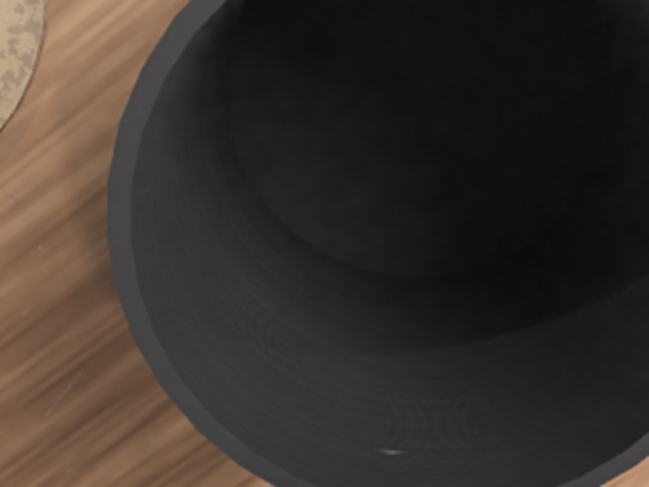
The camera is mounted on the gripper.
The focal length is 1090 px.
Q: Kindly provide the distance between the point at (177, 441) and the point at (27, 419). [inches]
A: 1.4 inches
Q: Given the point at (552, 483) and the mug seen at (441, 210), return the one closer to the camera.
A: the point at (552, 483)
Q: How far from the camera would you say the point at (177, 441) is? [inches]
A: 10.4 inches
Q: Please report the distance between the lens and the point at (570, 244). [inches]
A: 8.7 inches
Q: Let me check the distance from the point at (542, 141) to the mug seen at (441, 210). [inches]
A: 1.0 inches
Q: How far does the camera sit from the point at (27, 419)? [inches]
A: 10.4 inches
